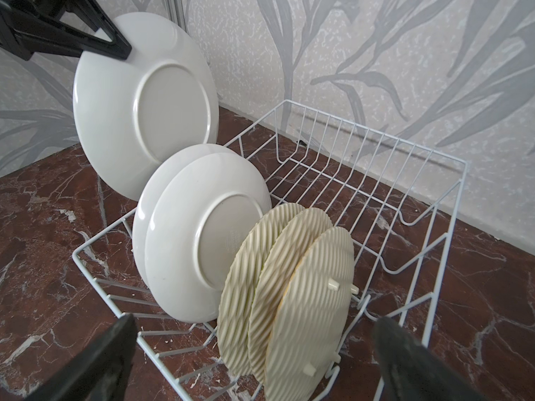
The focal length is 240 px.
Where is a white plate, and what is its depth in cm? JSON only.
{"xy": [188, 155], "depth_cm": 27.3}
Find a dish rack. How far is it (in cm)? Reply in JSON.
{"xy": [335, 165], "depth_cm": 54.9}
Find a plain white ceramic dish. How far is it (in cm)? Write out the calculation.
Pixel: (145, 101)
Edges: (81, 143), (201, 53)
Size in pixels = √((201 − 81)² + (143 − 53)²) = 150 px
Physical size ≈ 16.7 cm
Distance = focal length × physical size ÷ size in pixels = 240 × 16.7 ÷ 150 = 26.7 cm
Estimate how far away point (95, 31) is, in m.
0.22
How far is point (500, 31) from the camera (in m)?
0.33
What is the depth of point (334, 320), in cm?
23.2
